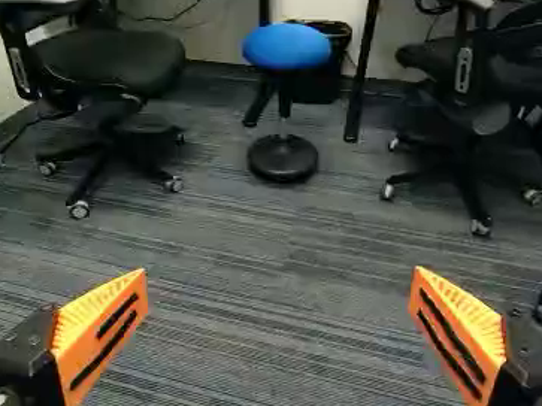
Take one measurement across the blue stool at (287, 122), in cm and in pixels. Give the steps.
True size ≈ 60.2 cm
Edges: (287, 24), (287, 182)
Size in the image = 182 - 24 = 158 px
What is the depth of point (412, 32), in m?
1.963
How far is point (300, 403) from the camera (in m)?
0.897
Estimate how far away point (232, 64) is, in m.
2.371
